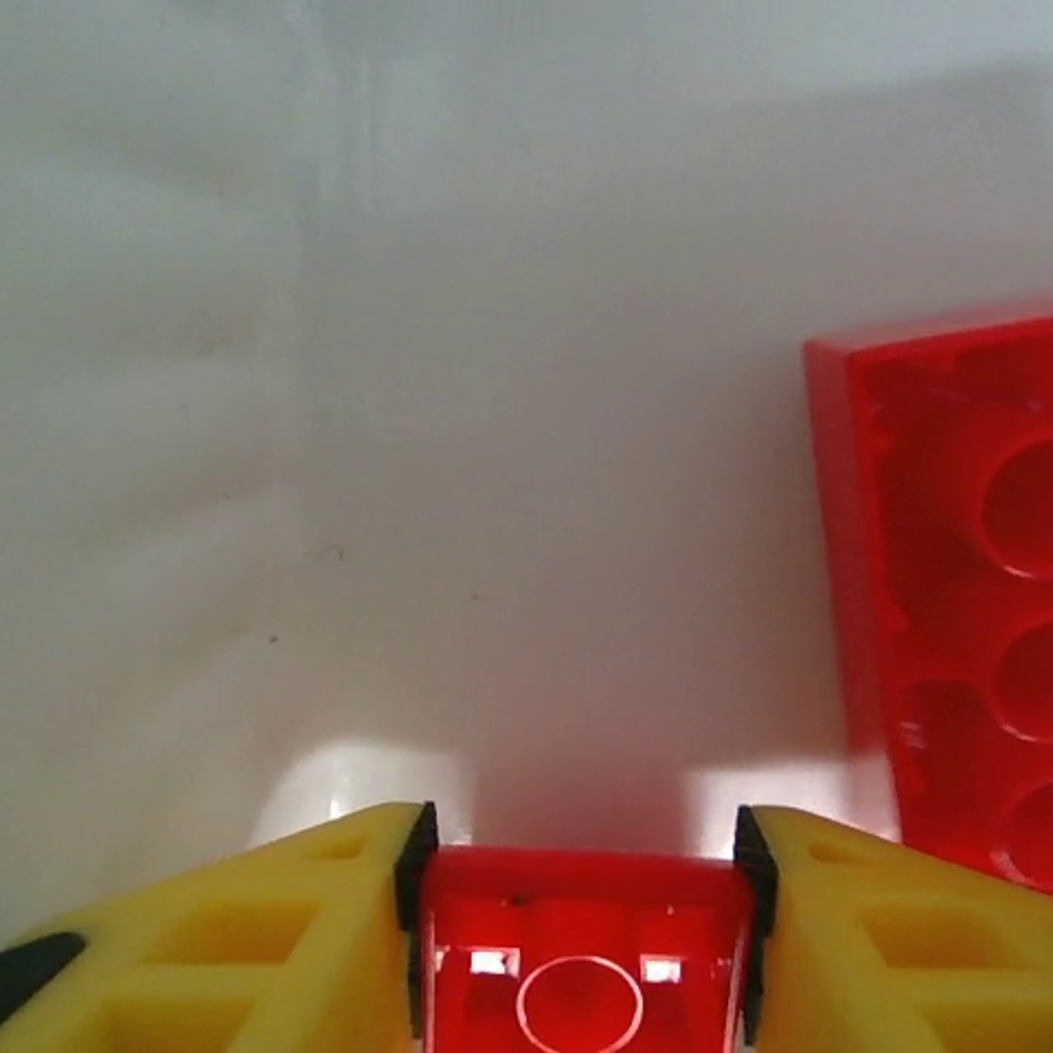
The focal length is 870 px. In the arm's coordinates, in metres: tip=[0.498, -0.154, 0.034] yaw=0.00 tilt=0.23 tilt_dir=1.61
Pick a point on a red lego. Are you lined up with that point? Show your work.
Red lego: pixel (558, 953)
Where the gripper would land: (587, 848)
Offset right in the picture ≈ -0.003 m
Offset up in the picture ≈ -0.001 m
Picture right, in the arm's axes = (cos(yaw), sin(yaw)) = (cos(0.00), sin(0.00)) = (1.000, 0.000)
Picture up, in the arm's axes = (-sin(yaw), cos(yaw)) = (0.000, 1.000)
Move = offset right × picture right + offset up × picture up = -0.003 × (1.000, 0.000) + (-0.001) × (0.000, 1.000) = (-0.003, -0.001) m
Target = tip + move = (0.498, -0.154) + (-0.003, -0.001) = (0.495, -0.155) m
Length of the move = √((-0.003)² + (-0.001)²) = 0.003 m
Lined up (within 0.02 m)? 0.003 < 0.02, so yes
